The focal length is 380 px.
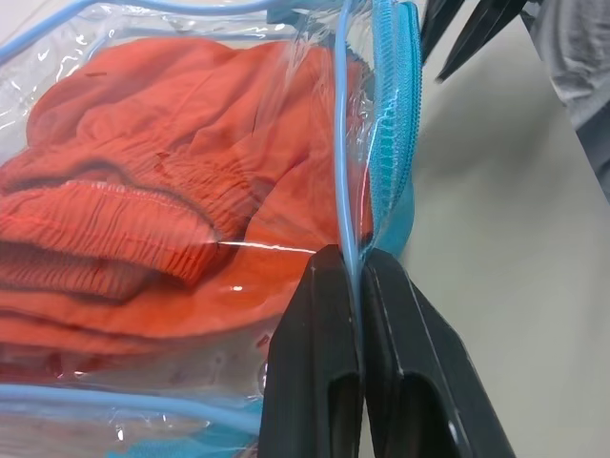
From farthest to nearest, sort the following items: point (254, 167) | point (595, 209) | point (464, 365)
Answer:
point (595, 209), point (254, 167), point (464, 365)

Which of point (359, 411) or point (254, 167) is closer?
point (359, 411)

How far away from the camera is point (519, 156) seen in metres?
0.24

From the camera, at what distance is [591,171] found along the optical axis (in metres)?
0.23

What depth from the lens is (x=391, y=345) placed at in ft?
0.20

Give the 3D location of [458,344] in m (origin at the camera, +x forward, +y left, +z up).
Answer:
(0.062, -0.026, -0.019)

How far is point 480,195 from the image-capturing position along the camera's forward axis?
0.22 metres

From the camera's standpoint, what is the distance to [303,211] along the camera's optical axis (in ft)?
0.39

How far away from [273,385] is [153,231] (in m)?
0.08

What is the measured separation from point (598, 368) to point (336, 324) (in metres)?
0.17

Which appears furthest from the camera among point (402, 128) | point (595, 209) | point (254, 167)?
point (595, 209)

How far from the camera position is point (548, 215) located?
21.2 centimetres

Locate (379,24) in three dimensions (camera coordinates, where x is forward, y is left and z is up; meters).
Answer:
(0.111, -0.022, 0.061)

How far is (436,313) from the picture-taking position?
67mm

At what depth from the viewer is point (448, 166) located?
226 mm

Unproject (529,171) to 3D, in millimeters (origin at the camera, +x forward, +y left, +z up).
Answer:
(230, -138, 37)

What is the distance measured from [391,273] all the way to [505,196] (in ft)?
0.58

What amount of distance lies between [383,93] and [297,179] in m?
0.04

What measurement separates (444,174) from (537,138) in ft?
0.27

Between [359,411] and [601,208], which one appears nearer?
[359,411]

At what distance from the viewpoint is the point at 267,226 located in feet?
0.40

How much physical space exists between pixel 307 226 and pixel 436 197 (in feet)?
0.41

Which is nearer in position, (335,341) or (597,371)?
(335,341)
